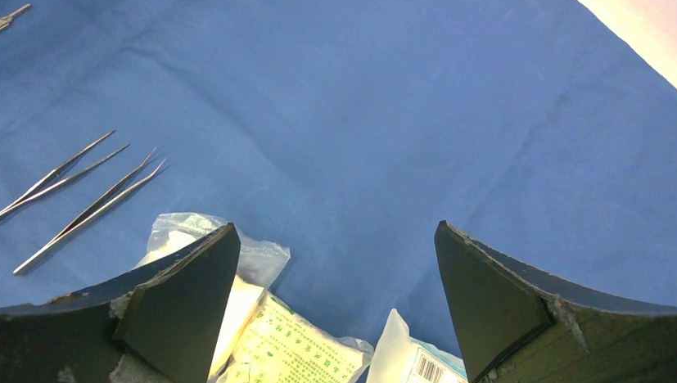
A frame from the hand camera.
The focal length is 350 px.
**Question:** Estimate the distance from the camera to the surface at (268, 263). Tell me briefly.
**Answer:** 26.1 centimeters or so.

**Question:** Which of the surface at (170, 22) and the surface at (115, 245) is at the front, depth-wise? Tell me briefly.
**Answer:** the surface at (115, 245)

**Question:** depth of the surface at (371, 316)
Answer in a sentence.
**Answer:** The depth is 27.9 centimeters.

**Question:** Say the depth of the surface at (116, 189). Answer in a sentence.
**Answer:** The surface at (116, 189) sits about 26.0 centimeters away.

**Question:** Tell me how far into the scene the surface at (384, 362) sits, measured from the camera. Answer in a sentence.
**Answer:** I'd say 24.6 centimeters.

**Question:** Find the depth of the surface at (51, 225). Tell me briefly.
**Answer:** About 24.5 centimeters.

